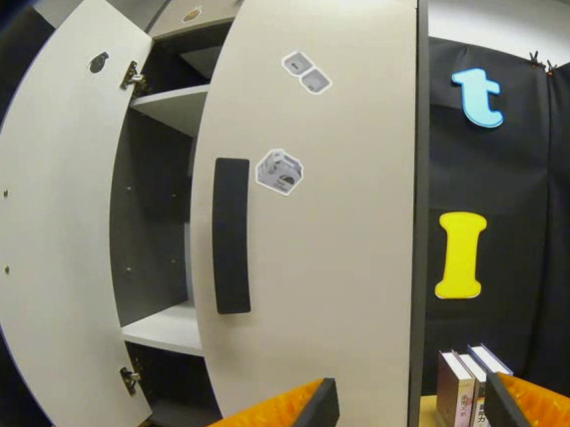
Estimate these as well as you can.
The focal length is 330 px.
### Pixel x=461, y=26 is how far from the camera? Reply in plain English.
From where the picture was taken, pixel x=461, y=26 is about 1.048m away.

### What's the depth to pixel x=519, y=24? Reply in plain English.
The range from the camera to pixel x=519, y=24 is 0.996m.

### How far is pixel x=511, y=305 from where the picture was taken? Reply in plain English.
The camera depth at pixel x=511, y=305 is 0.899m.

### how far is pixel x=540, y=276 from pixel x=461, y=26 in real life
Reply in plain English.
The straight-line distance between pixel x=461, y=26 and pixel x=540, y=276 is 1.286m.

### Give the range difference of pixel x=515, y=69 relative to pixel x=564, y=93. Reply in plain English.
The depth gap between pixel x=564, y=93 and the farther pixel x=515, y=69 is 0.139m.

